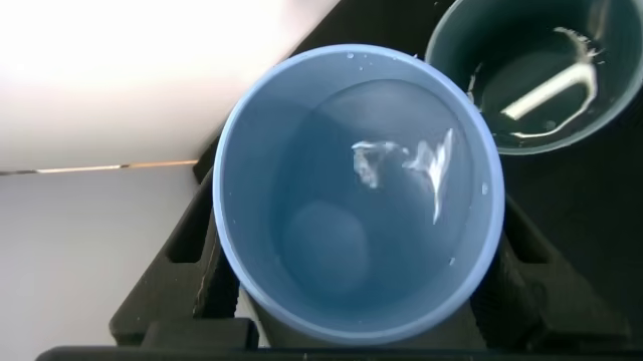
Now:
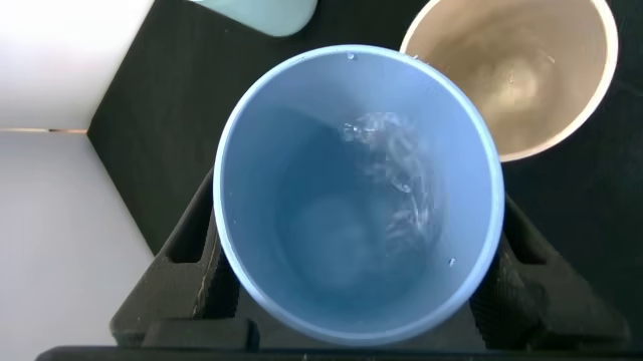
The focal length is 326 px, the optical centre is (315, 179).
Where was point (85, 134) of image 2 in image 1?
[191, 166]
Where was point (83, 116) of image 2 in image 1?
[194, 150]
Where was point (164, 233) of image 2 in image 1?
hidden
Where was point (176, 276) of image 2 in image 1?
on the gripper
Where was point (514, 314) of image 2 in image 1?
on the gripper
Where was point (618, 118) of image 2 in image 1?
out of view
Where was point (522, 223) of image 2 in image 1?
on the gripper
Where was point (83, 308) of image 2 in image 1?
out of view
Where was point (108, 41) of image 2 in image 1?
[241, 80]
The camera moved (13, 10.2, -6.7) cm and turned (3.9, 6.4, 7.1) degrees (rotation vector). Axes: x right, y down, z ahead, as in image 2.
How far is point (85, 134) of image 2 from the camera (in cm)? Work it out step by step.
Match in image 1: (191, 166)
Lens distortion: small
Corrected for the turn = (191, 166) rotated by (-3.9, -6.4, -7.1) degrees = (148, 207)
Disparity in y = 207 - 134 = 73 px
Pixels from centre = 207 - 179 = 28 px
Depth = (focal length × move down - pixels from centre × move ahead) / disparity = (326 × 10.2 - 28 × (-6.7)) / 73 = (3325.2 - (-187.6)) / 73 = 3512.8 / 73 = 48.1 cm
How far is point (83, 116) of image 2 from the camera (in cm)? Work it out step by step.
Match in image 1: (194, 150)
Lens distortion: small
Corrected for the turn = (194, 150) rotated by (-3.9, -6.4, -7.1) degrees = (150, 190)
Disparity in y = 190 - 116 = 74 px
Pixels from centre = 190 - 179 = 11 px
Depth = (focal length × move down - pixels from centre × move ahead) / disparity = (326 × 10.2 - 11 × (-6.7)) / 74 = (3325.2 - (-73.7)) / 74 = 3398.9 / 74 = 45.9 cm
